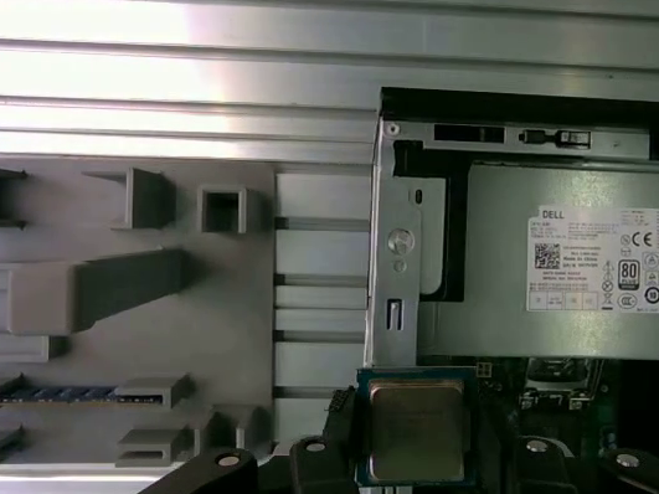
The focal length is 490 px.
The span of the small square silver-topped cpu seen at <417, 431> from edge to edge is one inch.
